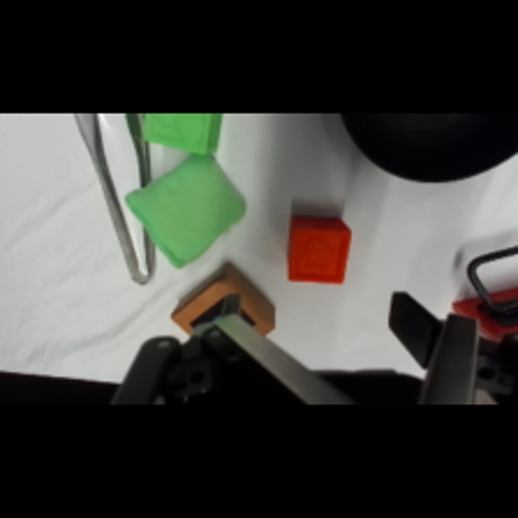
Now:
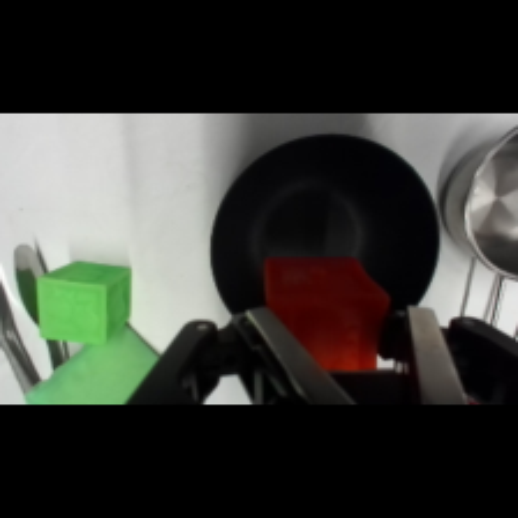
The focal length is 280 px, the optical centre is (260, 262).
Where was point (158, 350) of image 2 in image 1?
[238, 192]
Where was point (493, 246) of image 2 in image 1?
out of view
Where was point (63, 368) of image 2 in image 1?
[158, 182]
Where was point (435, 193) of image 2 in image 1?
out of view
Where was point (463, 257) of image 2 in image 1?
out of view
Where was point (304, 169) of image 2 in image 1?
out of view
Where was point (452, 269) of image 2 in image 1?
out of view
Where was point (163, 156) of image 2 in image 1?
out of view
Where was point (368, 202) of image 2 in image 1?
out of view
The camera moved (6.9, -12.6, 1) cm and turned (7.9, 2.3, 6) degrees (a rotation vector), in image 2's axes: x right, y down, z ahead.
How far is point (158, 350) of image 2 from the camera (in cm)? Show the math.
In image 1: (238, 192)
Lens distortion: small
Corrected for the turn = (238, 192) rotated by (-7.9, -2.3, -6) degrees = (222, 235)
Parallax in y = 235 - 350 = -115 px
Pixels from centre = 235 - 262 = -27 px
Depth = (focal length × move down - pixels from centre × move ahead) / parallax = (280 × (-12.6) - (-27) × 1) / (-115) = (-3528 - (-27)) / (-115) = -3501 / (-115) = 30.4 cm
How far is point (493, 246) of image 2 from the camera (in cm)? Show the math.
In image 1: out of view, so can't triangulate
Depth ≈ 27.2 cm
